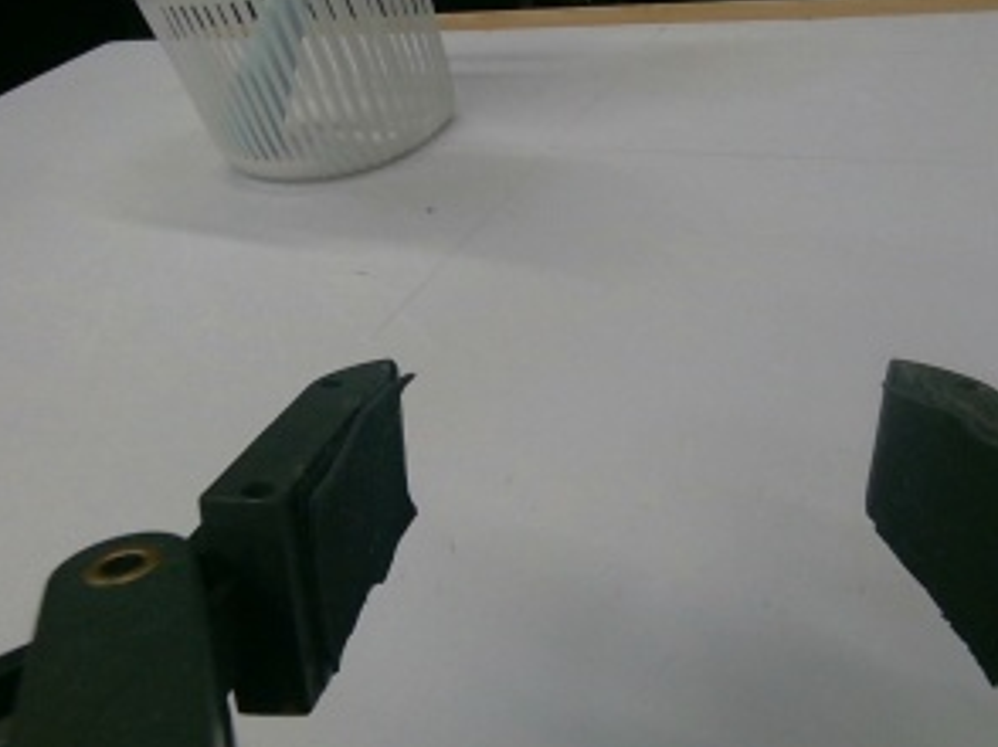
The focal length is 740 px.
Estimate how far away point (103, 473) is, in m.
0.221
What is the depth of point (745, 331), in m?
0.216
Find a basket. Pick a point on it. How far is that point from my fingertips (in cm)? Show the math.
Where the fingertips would meet: at (637, 447), depth ≈ 11.2 cm
Basket: at (303, 86), depth ≈ 31.0 cm
Forward = object depth - fingertip depth = 31.0 - 11.2 = 19.8 cm
Right of the fingertips ≈ -12.5 cm
Down from the fingertips ≈ -13.8 cm
Distance = √(forward² + right² + down²) = √(19.8² + (-12.5)² + (-13.8)²) = 27.2 cm
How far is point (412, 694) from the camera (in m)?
0.153
